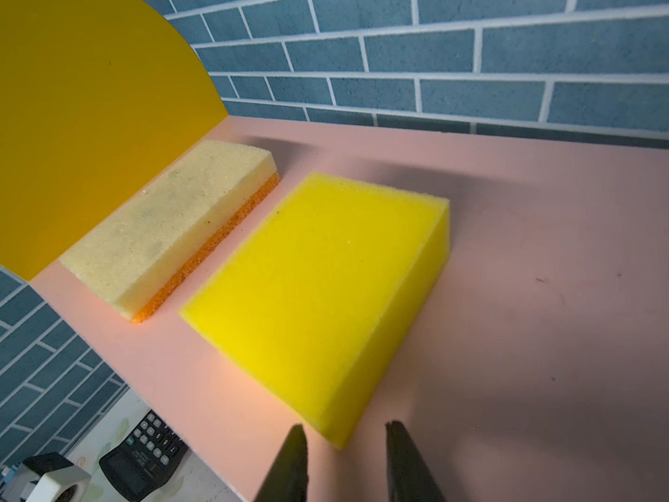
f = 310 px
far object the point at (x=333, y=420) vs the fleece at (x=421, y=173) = fleece not visible
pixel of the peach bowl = not visible
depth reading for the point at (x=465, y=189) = 159 mm
